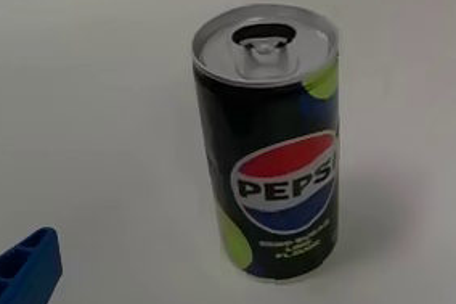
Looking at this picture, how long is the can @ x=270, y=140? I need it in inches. 4
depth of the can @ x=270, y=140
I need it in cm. 22
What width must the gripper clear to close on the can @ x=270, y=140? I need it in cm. 5
